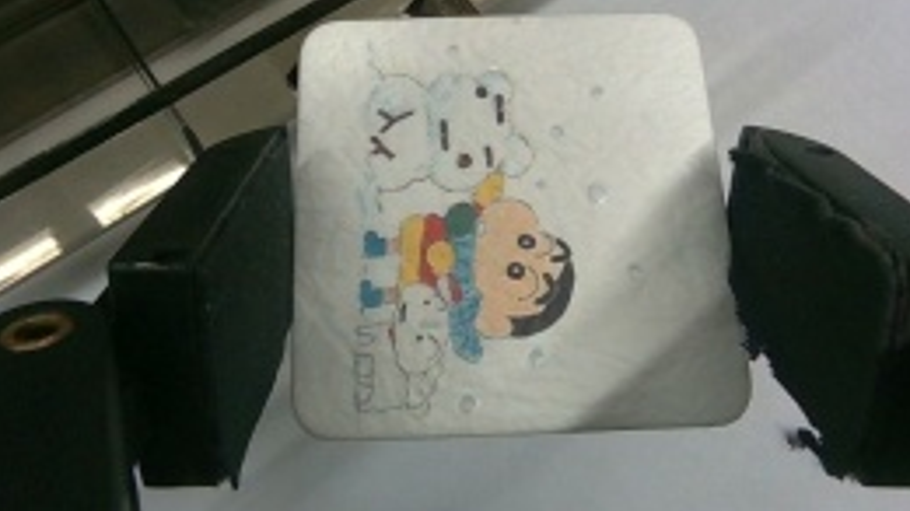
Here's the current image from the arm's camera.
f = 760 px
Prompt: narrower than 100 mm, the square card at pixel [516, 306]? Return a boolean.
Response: True

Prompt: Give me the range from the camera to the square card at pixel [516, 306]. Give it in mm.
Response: ~86 mm

